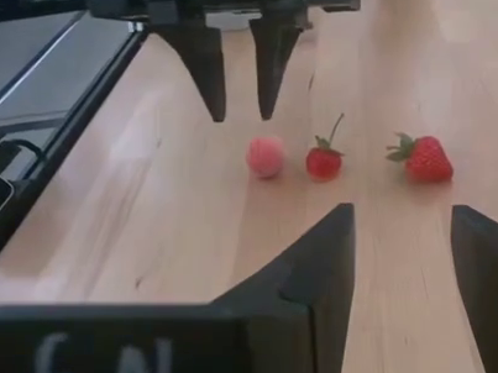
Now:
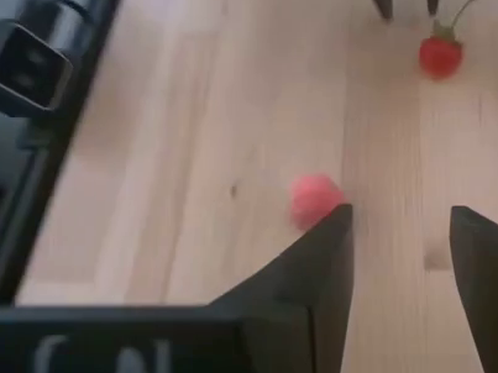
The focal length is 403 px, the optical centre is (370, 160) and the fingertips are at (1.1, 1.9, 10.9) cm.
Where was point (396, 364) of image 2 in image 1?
out of view
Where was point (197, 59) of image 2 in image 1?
[128, 180]
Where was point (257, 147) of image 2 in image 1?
[167, 245]
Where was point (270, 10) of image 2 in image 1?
[195, 142]
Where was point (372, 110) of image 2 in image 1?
[267, 210]
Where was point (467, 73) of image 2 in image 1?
[344, 178]
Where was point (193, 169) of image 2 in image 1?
[106, 267]
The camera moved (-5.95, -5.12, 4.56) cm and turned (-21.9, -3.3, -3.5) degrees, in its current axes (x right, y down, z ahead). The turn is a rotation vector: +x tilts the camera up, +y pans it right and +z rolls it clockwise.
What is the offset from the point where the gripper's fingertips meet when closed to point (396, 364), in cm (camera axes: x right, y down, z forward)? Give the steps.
In image 1: out of view, so can't triangulate
Estimated depth: about 18.9 cm
Right of the camera = (x - centre x) * depth / focal length = (396 - 370) * 18.9 / 403 = 1.2 cm
Down from the camera = (y - centre y) * depth / focal length = (364 - 160) * 18.9 / 403 = 9.6 cm
From the fingertips = (right, down, depth) - fingertips = (1.2, 9.6, 18.9) - (1.1, 1.9, 10.9) = (0.1, 7.7, 8.0) cm
Would closing now pinch that exact spot? no
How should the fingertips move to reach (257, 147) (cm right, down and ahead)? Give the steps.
In image 1: (167, 245)
Lens distortion: small
Corrected for the turn = (167, 245) rotated by (21.9, 3.3, 3.5) degrees = (196, 77)
Parallax in y = 77 - 147 = -70 px
Pixels from centre = 77 - 160 = -83 px
Depth = (focal length * move down - pixels from centre * move ahead) / parallax = (403 * (-5.12) - (-83) * 4.56) / (-70) = (-2063.36 - (-378.48)) / (-70) = -1684.88 / (-70) = 24.1 cm
Right of the camera = (x - centre x) * depth / focal length = (257 - 370) * 24.1 / 403 = -6.8 cm
Down from the camera = (y - centre y) * depth / focal length = (147 - 160) * 24.1 / 403 = -0.8 cm
From the fingertips = (right, down, depth) - fingertips = (-6.8, -0.8, 24.1) - (1.1, 1.9, 10.9) = (-7.9, -2.7, 13.2) cm
Would closing now pinch that exact spot? no
